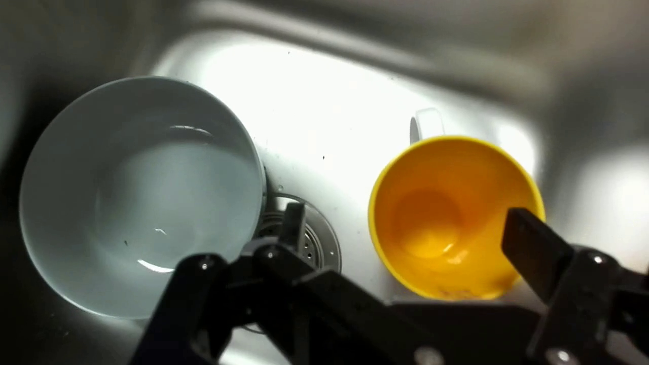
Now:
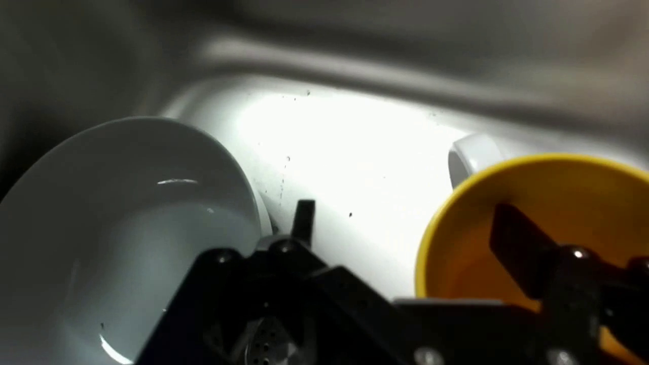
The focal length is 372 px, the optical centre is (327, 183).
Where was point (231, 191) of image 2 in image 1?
[227, 137]
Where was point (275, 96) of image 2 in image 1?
[259, 53]
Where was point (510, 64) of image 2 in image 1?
[452, 44]
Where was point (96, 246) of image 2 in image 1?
[112, 181]
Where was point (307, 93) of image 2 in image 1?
[287, 52]
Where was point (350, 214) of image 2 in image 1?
[322, 157]
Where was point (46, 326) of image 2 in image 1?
[85, 244]
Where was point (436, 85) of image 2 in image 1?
[395, 55]
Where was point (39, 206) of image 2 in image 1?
[67, 149]
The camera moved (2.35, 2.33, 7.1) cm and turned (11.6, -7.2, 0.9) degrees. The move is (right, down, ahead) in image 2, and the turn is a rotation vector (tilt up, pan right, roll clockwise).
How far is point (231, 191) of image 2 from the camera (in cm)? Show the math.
Same point in image 1: (227, 137)
Lens distortion: small
With the camera's turn undone = (227, 137) rotated by (-11.6, 7.2, -0.9) degrees = (276, 214)
Shift in x = 276 - 231 = 45 px
Pixels from centre = 276 - 327 = -51 px
Depth = (focal length * move right - pixels from centre * move ahead) / shift = (372 * 2.35 - (-51) * 7.1) / 45 = (874.2 - (-362.1)) / 45 = 1236.3 / 45 = 27.5 cm
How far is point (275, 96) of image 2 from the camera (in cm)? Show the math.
Same point in image 1: (259, 53)
Lens distortion: small
With the camera's turn undone = (259, 53) rotated by (-11.6, 7.2, -0.9) degrees = (307, 135)
Shift in y = 135 - 96 = 39 px
Pixels from centre = 135 - 183 = -48 px
Depth = (focal length * move down - pixels from centre * move ahead) / shift = (372 * 2.33 - (-48) * 7.1) / 39 = (866.76 - (-340.8)) / 39 = 1207.56 / 39 = 31.0 cm
